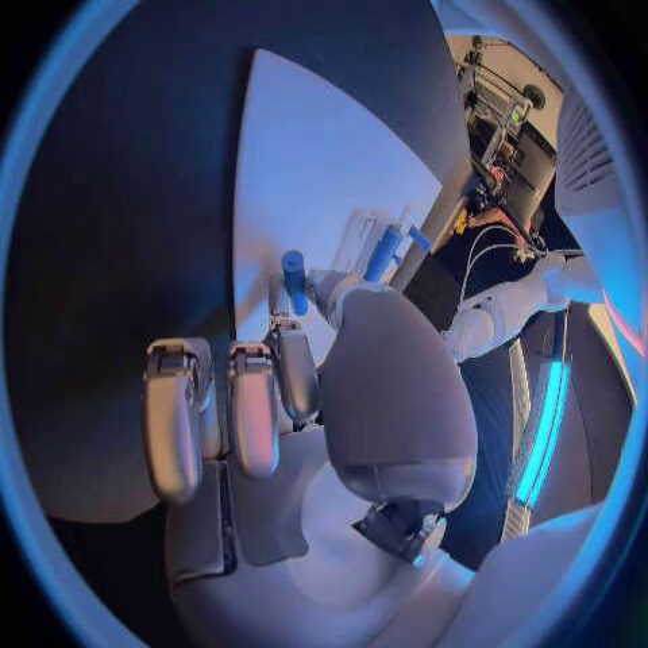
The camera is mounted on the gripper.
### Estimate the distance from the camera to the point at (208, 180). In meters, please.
0.06 meters

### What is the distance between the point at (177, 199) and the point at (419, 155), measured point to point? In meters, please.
0.24 meters

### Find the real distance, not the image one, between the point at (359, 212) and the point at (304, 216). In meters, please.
0.07 meters

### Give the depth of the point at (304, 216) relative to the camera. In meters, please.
0.12 meters

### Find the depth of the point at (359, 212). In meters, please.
0.16 meters

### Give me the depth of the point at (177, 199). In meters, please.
0.06 meters

